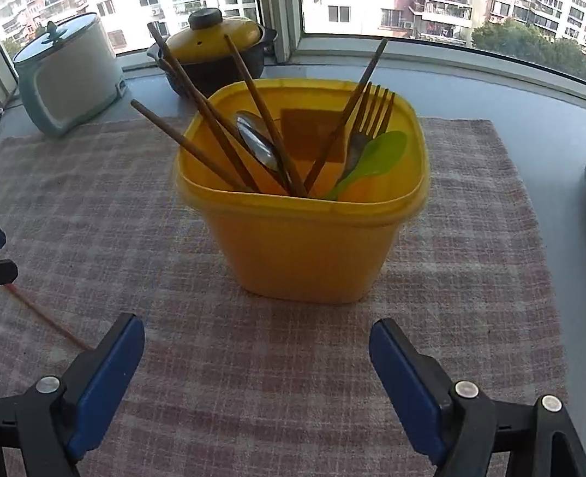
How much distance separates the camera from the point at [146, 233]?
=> approx. 32.3 centimetres
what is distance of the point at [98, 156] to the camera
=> approx. 39.8 centimetres
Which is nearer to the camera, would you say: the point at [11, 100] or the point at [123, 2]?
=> the point at [123, 2]
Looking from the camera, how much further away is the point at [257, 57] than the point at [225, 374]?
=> approx. 17.8 centimetres
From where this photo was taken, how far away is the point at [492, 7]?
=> approx. 41.7 centimetres
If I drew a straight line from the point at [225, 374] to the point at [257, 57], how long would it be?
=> approx. 40.4 centimetres
